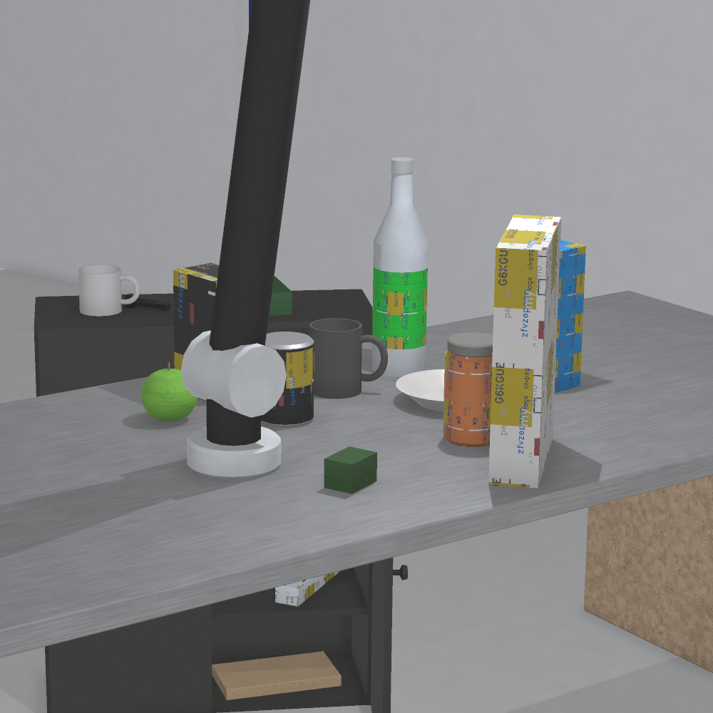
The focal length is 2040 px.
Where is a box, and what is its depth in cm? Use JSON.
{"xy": [524, 350], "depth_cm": 236.0}
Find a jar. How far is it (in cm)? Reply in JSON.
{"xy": [468, 389], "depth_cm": 252.5}
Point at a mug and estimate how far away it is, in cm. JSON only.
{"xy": [341, 358], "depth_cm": 272.8}
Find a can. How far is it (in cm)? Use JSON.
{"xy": [296, 382], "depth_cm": 260.2}
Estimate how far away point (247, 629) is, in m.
4.166
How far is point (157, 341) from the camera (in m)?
3.722
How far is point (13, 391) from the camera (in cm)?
600.3
